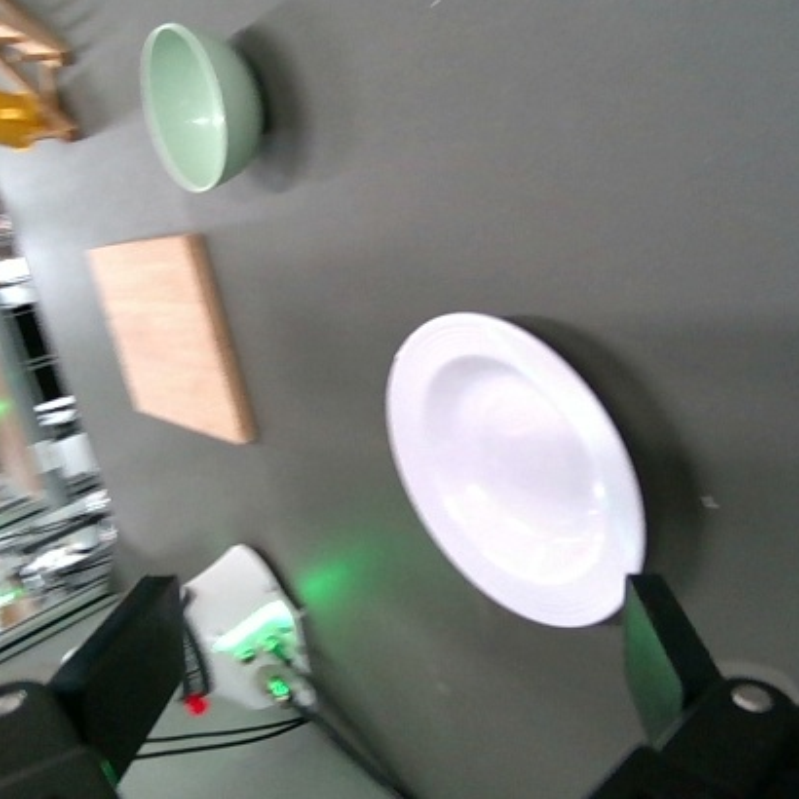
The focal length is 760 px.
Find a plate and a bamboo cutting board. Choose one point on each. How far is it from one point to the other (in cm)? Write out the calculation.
Plate: at (513, 458), depth ≈ 51.5 cm
Bamboo cutting board: at (156, 291), depth ≈ 88.6 cm
Offset in the image plane ≈ 40.6 cm
Depth offset = 88.6 − 51.5 = 37.1 cm
Straight-line distance = √(offset in the image plane² + depth offset²) = √(40.6² + 37.1²) = 55.0 cm
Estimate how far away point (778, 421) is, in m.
0.374
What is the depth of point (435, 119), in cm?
48.4
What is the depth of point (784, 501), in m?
0.385
